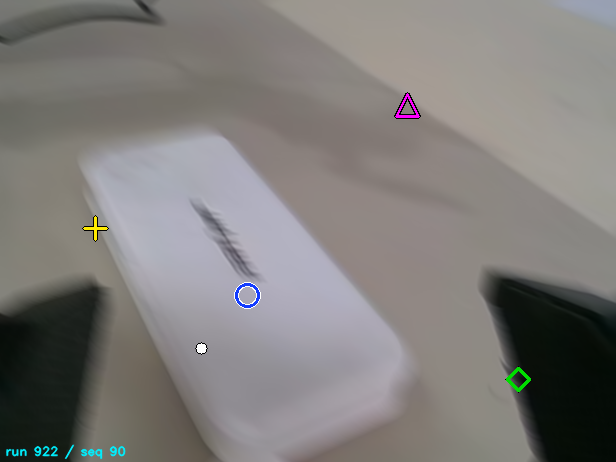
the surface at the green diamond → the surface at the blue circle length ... 15.5 cm
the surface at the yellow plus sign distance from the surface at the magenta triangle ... 26.6 cm
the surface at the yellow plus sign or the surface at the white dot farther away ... the surface at the yellow plus sign
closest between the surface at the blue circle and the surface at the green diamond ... the surface at the green diamond
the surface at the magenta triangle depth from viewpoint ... 45.3 cm
